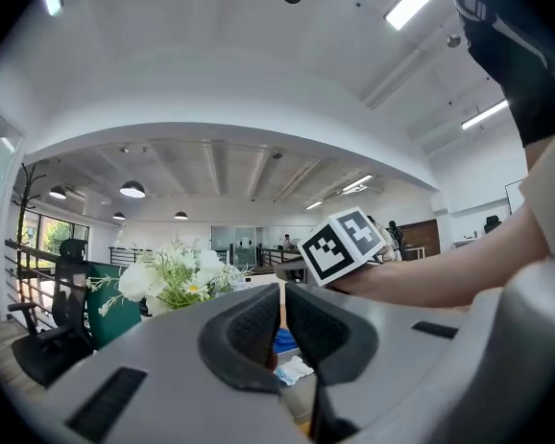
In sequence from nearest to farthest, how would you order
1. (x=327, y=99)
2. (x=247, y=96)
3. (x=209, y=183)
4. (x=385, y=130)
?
(x=247, y=96), (x=327, y=99), (x=385, y=130), (x=209, y=183)

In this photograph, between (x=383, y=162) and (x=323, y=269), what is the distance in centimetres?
227.0

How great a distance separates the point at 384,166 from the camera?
1.73 m

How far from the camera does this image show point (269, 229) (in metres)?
6.02

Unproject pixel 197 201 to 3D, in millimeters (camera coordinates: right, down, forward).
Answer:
(-3388, -829, 5616)

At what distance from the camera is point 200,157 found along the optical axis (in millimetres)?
3589

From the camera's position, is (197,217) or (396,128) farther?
(197,217)

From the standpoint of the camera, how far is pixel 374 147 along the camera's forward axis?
5.494ft

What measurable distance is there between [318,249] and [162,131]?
1592 mm

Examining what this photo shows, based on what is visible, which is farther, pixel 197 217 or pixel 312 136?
pixel 197 217

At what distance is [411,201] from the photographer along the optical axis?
3.54 metres

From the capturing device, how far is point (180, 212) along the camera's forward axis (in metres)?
4.79

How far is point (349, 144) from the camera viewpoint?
149.0 centimetres

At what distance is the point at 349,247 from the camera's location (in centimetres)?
14.7

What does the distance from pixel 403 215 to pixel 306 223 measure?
12.509 feet

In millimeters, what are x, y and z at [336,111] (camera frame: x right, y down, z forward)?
(802, -1490, 1568)

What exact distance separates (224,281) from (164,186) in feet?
20.95

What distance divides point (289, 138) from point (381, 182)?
4.86 m

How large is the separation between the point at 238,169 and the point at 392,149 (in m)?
4.12

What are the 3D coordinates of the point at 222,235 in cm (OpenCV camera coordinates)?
(-242.1, 60.4, 612.0)

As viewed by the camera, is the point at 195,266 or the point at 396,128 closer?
the point at 195,266

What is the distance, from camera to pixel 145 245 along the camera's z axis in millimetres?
4720

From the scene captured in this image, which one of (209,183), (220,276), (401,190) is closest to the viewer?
(220,276)
